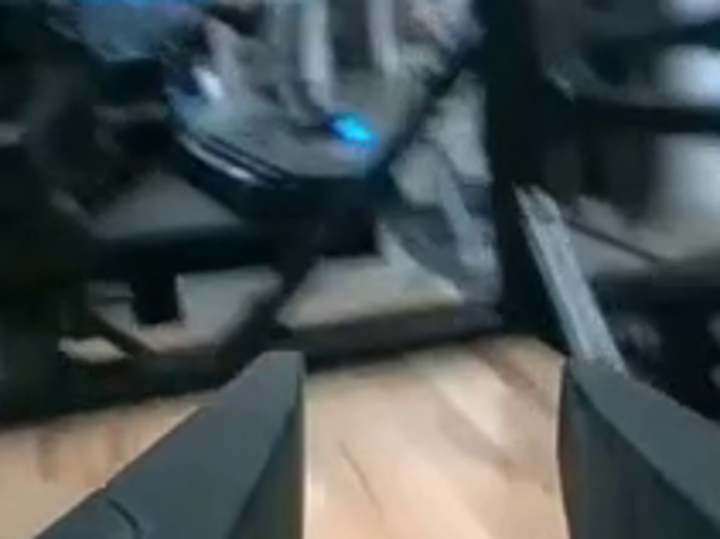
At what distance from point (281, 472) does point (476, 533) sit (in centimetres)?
40.2

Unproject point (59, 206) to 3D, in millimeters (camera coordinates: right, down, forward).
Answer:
(-172, -36, 625)

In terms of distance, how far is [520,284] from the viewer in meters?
0.735

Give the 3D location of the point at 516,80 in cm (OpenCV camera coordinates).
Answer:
(10.4, -12.7, 73.5)

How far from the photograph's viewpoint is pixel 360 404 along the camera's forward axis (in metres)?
0.624

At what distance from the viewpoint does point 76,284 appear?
0.696 meters

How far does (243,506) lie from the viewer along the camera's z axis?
0.247 ft

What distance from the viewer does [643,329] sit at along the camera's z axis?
0.779 m

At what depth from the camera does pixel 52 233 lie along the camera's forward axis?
646 millimetres

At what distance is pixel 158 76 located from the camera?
636mm

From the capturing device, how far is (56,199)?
0.620m

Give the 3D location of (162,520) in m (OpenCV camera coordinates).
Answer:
(-0.013, 0.016, 0.072)

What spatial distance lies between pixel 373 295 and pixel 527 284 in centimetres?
11.6

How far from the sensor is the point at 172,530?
0.234ft

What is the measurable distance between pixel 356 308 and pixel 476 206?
0.115 metres
